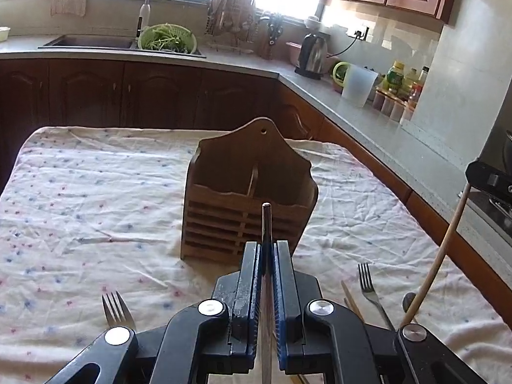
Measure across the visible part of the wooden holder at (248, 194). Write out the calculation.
Physical span ≈ 14.8 cm
Edges: (185, 188), (317, 199)
Span in pixels = √((317 − 185)² + (199 − 188)²) = 132 px
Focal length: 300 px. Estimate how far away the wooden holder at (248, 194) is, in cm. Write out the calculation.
Depth = focal length × physical span / span in pixels = 300 × 14.8 / 132 = 33.6 cm
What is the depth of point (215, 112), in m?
1.403
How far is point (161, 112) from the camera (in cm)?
131.2
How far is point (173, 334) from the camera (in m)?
0.062
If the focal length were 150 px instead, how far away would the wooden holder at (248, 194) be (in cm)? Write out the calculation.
Depth = focal length × physical span / span in pixels = 150 × 14.8 / 132 = 16.8 cm
